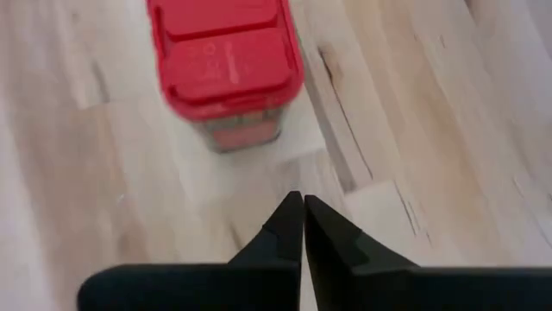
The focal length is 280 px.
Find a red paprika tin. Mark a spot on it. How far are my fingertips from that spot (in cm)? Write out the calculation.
Where the fingertips would meet: pixel (304, 205), depth ≈ 10.9 cm
Red paprika tin: pixel (230, 63), depth ≈ 9.0 cm
Forward = object depth - fingertip depth = 9.0 - 10.9 = -1.9 cm
Right of the fingertips ≈ -2.6 cm
Down from the fingertips ≈ -4.9 cm
Total distance = sqrt(forward^2 + right^2 + down^2) = sqrt((-1.9)^2 + (-2.6)^2 + (-4.9)^2) = 5.9 cm
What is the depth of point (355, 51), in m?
0.18
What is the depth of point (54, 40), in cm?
16.8
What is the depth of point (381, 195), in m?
0.17
